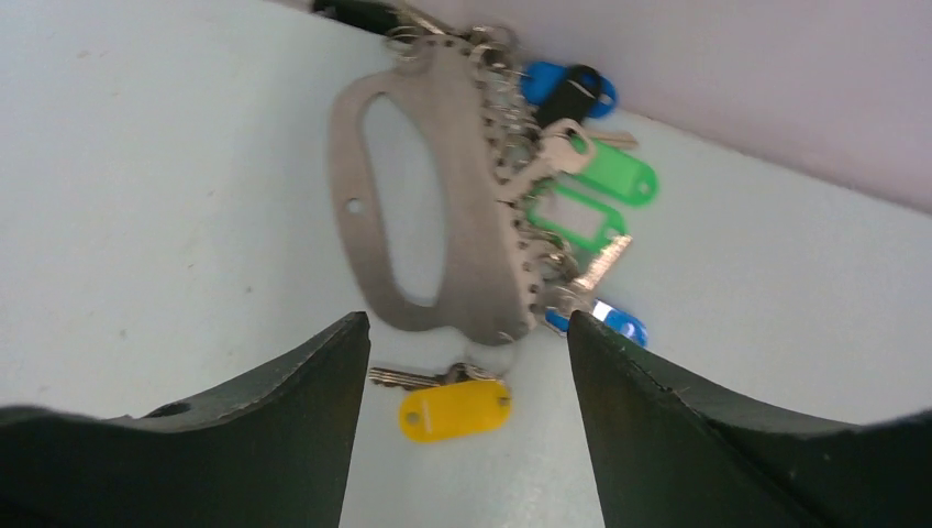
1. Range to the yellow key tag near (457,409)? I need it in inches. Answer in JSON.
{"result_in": 8}
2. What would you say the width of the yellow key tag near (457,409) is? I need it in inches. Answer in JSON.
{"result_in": 1}
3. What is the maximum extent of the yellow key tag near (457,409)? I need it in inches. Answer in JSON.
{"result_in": 2}
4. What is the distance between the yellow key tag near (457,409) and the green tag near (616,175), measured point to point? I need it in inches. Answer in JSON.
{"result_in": 5}
